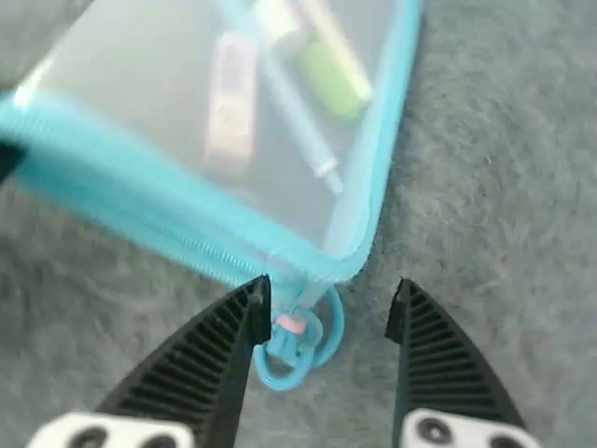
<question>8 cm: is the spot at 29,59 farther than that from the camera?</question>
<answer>Yes</answer>
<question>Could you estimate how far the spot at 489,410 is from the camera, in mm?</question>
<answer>82 mm</answer>
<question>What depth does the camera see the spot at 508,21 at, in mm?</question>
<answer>263 mm</answer>
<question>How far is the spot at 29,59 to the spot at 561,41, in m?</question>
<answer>0.306 m</answer>
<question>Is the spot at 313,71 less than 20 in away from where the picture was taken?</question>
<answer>Yes</answer>
